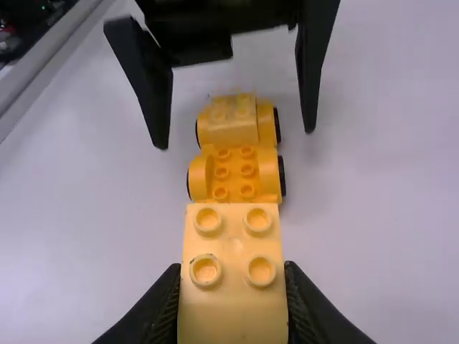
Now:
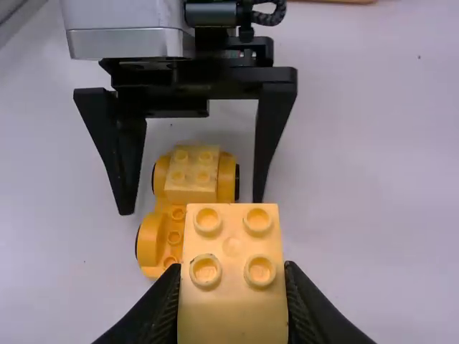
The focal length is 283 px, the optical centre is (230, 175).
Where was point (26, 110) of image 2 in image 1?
[81, 108]
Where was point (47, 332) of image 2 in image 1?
[117, 273]
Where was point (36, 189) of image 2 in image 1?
[95, 165]
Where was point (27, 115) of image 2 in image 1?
[82, 112]
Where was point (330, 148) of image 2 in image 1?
[367, 86]
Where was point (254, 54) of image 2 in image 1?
out of view
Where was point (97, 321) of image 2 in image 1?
[159, 260]
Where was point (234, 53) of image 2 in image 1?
out of view
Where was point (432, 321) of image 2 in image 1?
out of view
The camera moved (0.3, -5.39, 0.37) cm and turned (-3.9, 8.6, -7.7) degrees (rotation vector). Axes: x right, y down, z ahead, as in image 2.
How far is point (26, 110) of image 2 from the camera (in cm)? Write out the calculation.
Same point in image 1: (81, 108)
Lens distortion: small
Without the rotation = (81, 108) rotated by (3.9, -8.6, 7.7) degrees = (31, 55)
Shift in y = 55 − 110 = -55 px
Pixels from centre = 55 − 175 = -120 px
Depth = (focal length × move down − pixels from centre × move ahead) / shift = (283 × (-5.39) − (-120) × 0.37) / (-55) = (-1525.37 − (-44.4)) / (-55) = -1480.97 / (-55) = 26.9 cm
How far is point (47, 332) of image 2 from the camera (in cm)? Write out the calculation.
Same point in image 1: (117, 273)
Lens distortion: small
Without the rotation = (117, 273) rotated by (3.9, -8.6, 7.7) degrees = (55, 239)
Shift in y = 239 − 332 = -93 px
Pixels from centre = 239 − 175 = 64 px
Depth = (focal length × move down − pixels from centre × move ahead) / shift = (283 × (-5.39) − 64 × 0.37) / (-93) = (-1525.37 − 23.68) / (-93) = -1549.05 / (-93) = 16.7 cm
